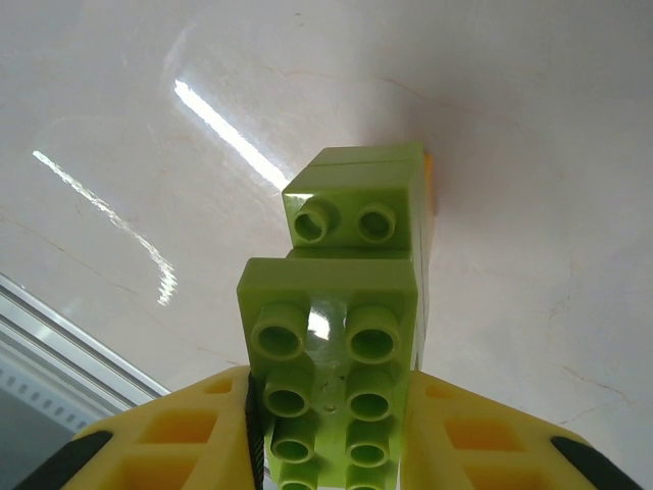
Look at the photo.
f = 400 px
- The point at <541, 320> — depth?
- 19.3 cm.
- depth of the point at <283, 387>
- 7.6 cm.
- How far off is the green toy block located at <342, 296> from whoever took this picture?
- 7.2 cm.
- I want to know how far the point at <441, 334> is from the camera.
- 21.0 cm.
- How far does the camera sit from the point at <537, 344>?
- 20.1 cm.
